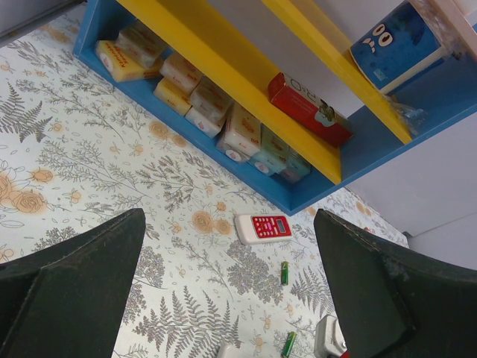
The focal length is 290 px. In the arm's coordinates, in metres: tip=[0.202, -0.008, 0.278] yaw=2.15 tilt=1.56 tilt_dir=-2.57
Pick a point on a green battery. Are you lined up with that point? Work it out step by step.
Green battery: at (291, 342)
Going straight down, the gripper lands at: (80, 319)
Error right in the picture ≈ 0.311 m
Error up in the picture ≈ 0.013 m, ignoring height (the point only appears below the landing spot because of the viewpoint)
Picture right, in the arm's axes = (cos(yaw), sin(yaw)) = (cos(2.15), sin(2.15)) = (-0.547, 0.837)
Picture up, in the arm's axes = (-sin(yaw), cos(yaw)) = (-0.837, -0.547)
Move = error right × picture right + error up × picture up = 0.311 × (-0.547, 0.837) + 0.013 × (-0.837, -0.547) = (-0.181, 0.253) m
New position = tip + move = (0.202, -0.008) + (-0.181, 0.253) = (0.021, 0.245) m
Distance to move = √((-0.181)² + 0.253²) = 0.311 m
Lined up (within 0.02 m)? 0.311 ≥ 0.02, so no
